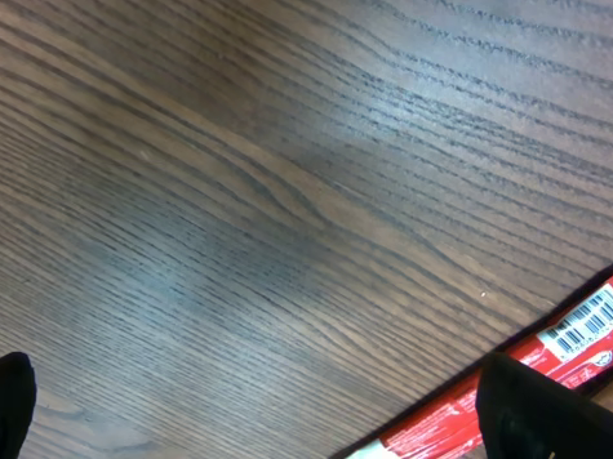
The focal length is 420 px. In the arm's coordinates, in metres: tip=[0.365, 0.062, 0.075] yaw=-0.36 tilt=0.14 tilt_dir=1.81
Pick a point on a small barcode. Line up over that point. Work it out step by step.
Small barcode: pixel (587, 324)
Going straight down, the gripper lands at: (263, 243)
Offset right in the image ≈ 0.129 m
Offset up in the image ≈ -0.026 m
Image right, in the arm's axes = (cos(yaw), sin(yaw)) = (cos(-0.36), sin(-0.36)) = (0.936, -0.352)
Image up, in the arm's axes = (-sin(yaw), cos(yaw)) = (0.352, 0.936)
Move = offset right · image right + offset up · image up = 0.129 · (0.936, -0.352) + (-0.026) · (0.352, 0.936) = (0.112, -0.070) m
New position = tip + move = (0.365, 0.062) + (0.112, -0.070) = (0.477, -0.008) m
Length of the move = √(0.112² + (-0.070)²) = 0.132 m
Already lined up (within 0.02 m)? 0.132 ≥ 0.02, so no
